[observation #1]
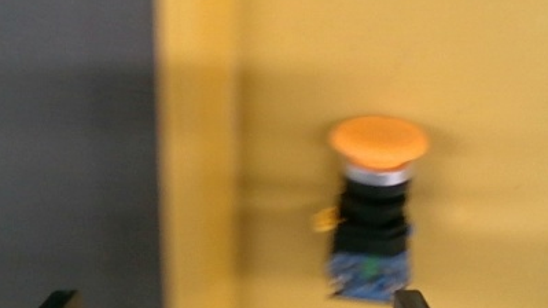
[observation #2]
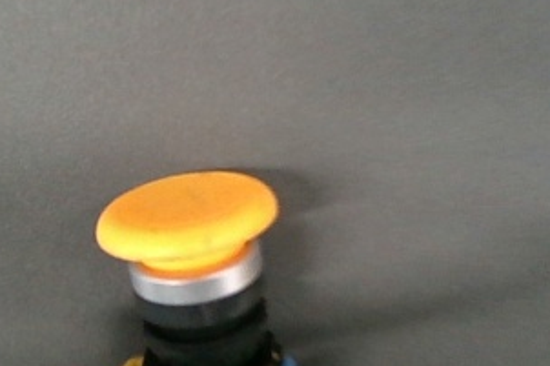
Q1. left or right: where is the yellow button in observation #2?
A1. left

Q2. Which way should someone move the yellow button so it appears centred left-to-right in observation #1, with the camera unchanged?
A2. left

